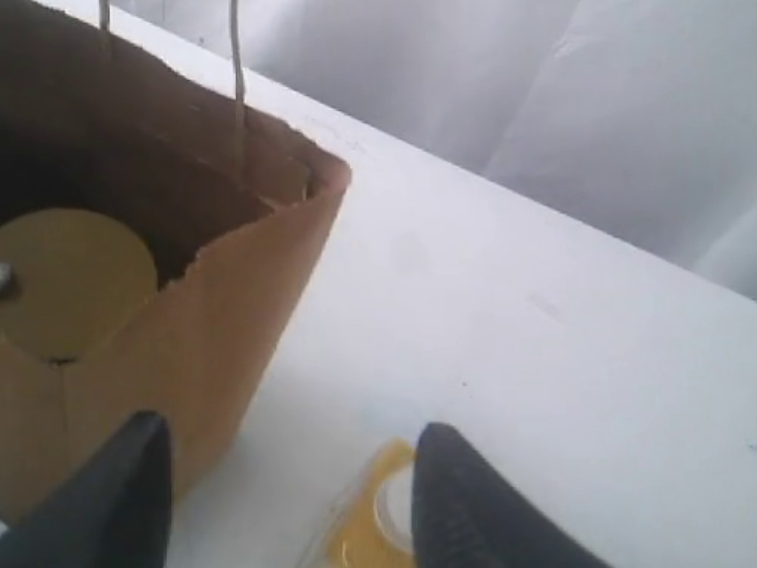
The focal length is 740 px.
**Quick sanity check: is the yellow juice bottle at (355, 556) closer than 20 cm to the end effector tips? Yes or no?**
no

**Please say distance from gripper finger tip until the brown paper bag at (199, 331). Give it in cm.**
17.7 cm

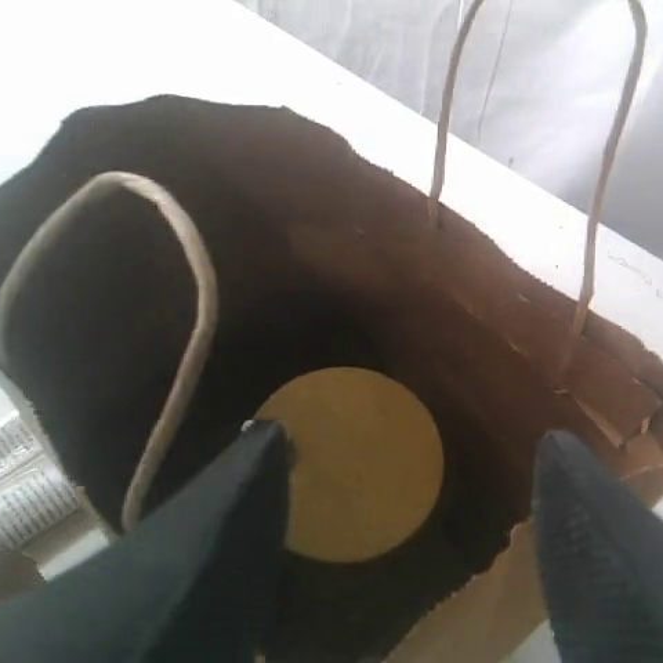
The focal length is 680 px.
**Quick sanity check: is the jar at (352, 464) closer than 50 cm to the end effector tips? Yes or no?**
yes

